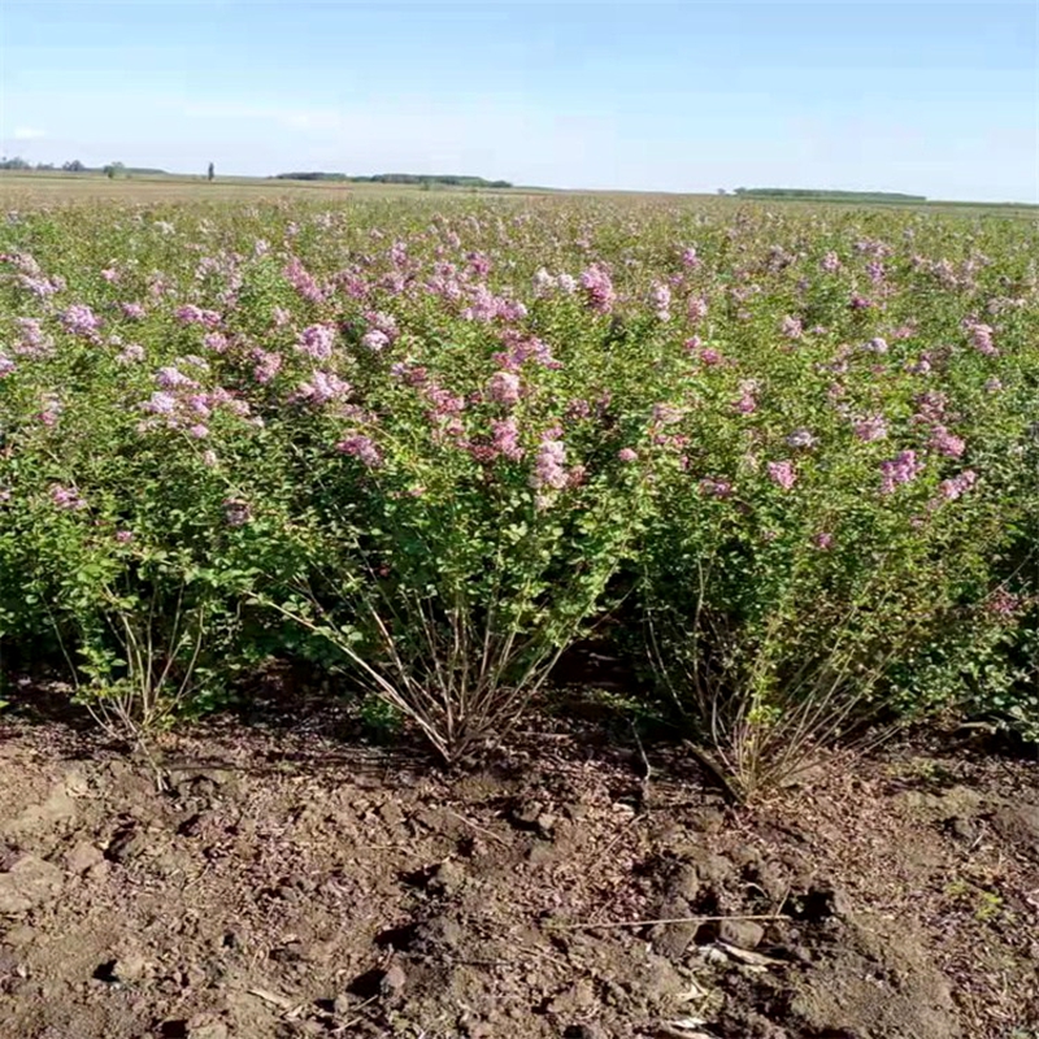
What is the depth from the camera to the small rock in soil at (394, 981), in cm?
285.2
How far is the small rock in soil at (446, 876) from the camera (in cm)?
326.4
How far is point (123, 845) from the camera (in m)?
3.40
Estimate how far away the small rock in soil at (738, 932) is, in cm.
308.8
